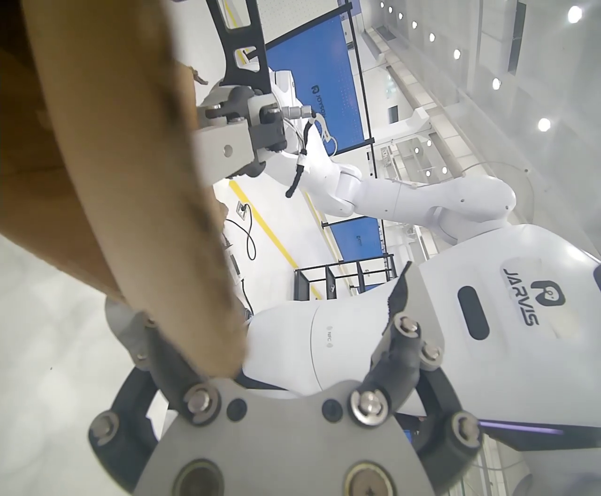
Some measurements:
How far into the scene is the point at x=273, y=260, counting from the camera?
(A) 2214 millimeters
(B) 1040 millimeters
A

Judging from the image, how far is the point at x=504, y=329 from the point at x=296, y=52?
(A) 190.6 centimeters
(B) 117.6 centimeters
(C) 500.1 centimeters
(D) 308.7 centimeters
D

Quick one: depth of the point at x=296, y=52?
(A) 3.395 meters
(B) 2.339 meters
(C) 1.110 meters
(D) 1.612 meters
B

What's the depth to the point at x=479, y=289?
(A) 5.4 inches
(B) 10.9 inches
B

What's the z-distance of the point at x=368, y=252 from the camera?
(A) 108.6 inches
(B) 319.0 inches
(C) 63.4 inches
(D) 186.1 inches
D

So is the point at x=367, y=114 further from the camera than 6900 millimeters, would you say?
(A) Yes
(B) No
B

